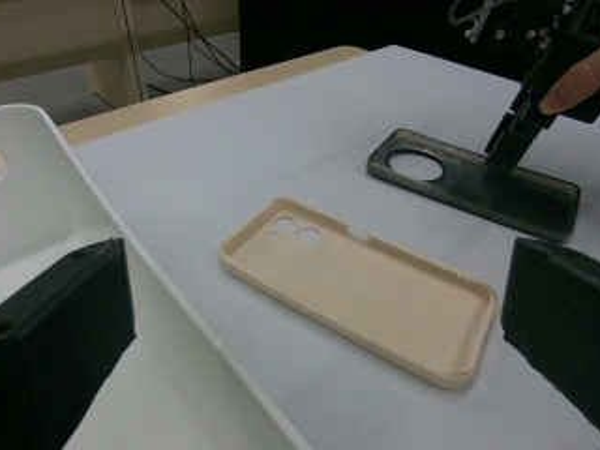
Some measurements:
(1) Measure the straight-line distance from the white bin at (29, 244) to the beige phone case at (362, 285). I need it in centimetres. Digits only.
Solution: 22.7
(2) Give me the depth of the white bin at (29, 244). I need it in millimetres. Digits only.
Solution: 277
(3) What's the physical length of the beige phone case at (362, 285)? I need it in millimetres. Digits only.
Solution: 170
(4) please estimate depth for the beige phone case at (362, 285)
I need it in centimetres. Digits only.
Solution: 26.4
